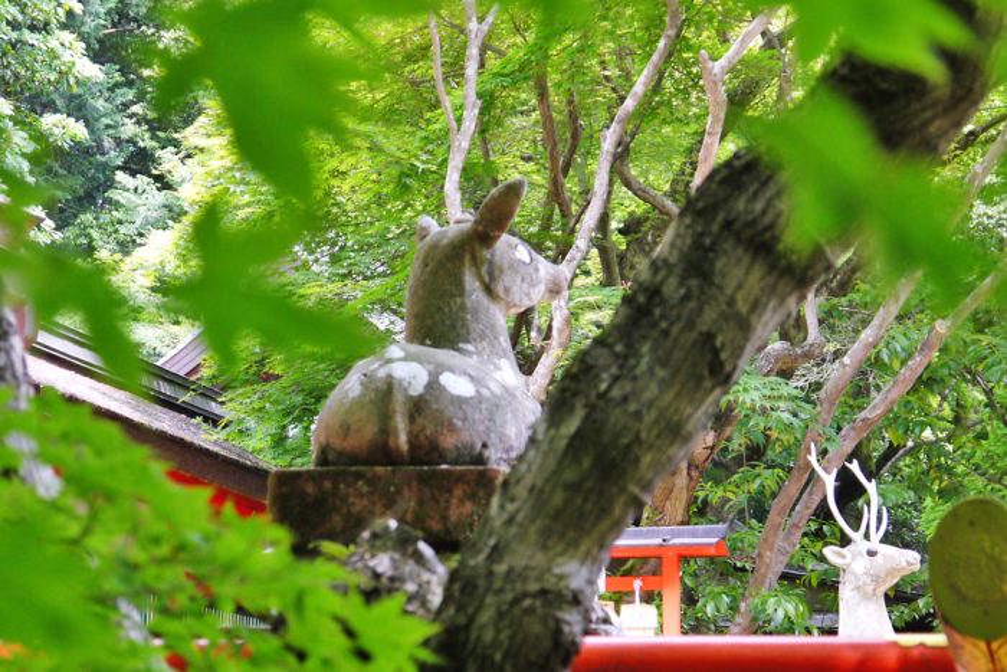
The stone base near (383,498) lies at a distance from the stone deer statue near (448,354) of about 0.43 m.
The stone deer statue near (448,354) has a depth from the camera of 4.68 m.
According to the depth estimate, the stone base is 4.51 m from the camera.
